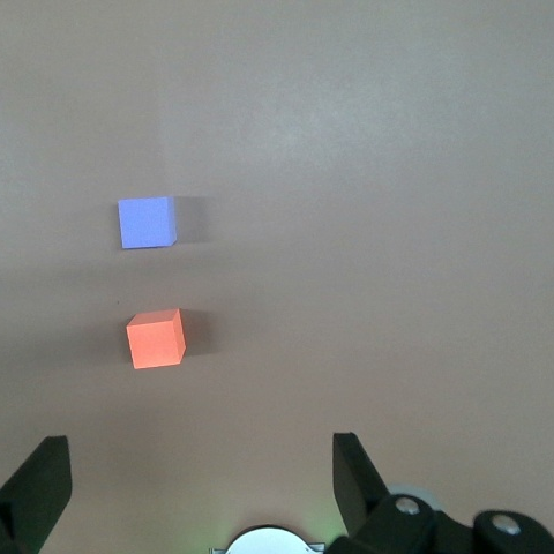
Q: If the robot shifts sideways to the camera's left, does it go toward or away from the orange block at (155, 331)?
Options: away from | toward
A: toward
Q: If the photo were flipped upside down, which of the orange block at (155, 331) or the blue block at (148, 218) would end up nearer the top edge?
Options: the blue block | the orange block
A: the orange block
